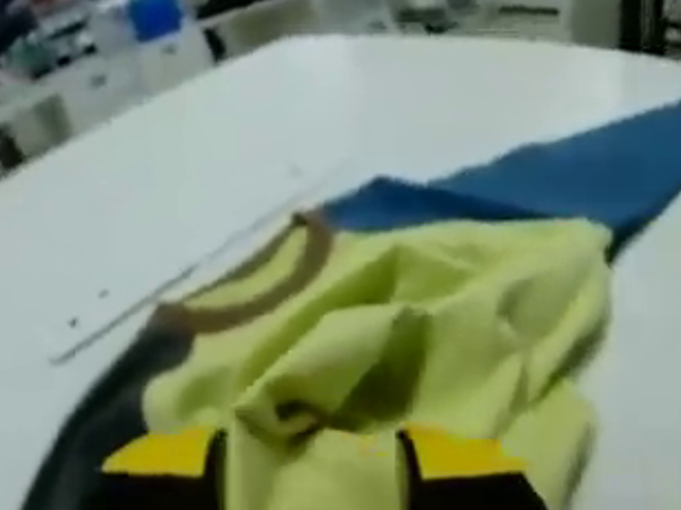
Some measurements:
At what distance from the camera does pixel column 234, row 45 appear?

322.0 cm

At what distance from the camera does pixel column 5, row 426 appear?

23.1 cm

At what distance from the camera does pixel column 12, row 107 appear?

174.7 cm

